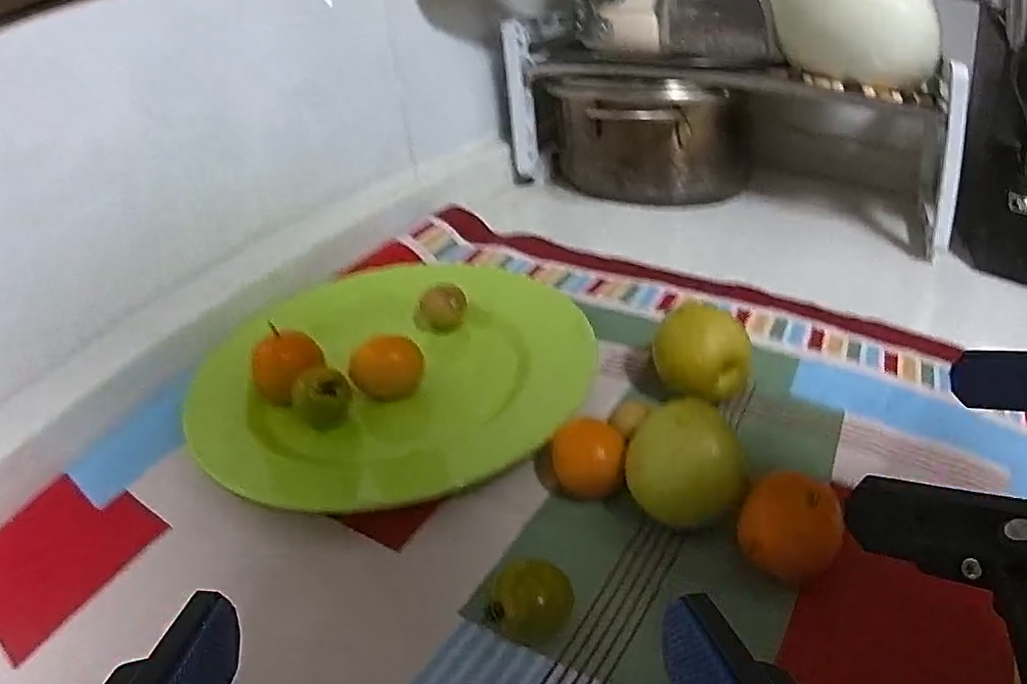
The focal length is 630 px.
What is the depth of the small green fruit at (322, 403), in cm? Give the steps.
Physical size ≈ 3.1 cm
Edge pixels: (322, 367), (322, 430)
Apparent size = 430 − 367 = 63 px
Depth = focal length × physical size ÷ apparent size = 630 × 3.1 ÷ 63 = 31.0 cm
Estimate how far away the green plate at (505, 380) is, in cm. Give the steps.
Physical size ≈ 21.6 cm
Edge pixels: (185, 428), (597, 346)
Apparent size = √((597 − 185)² + (428 − 346)²) = 420 px
Depth = focal length × physical size ÷ apparent size = 630 × 21.6 ÷ 420 = 32.4 cm
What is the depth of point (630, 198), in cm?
51.6
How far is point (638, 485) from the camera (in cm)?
22.7
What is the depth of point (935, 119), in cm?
32.5
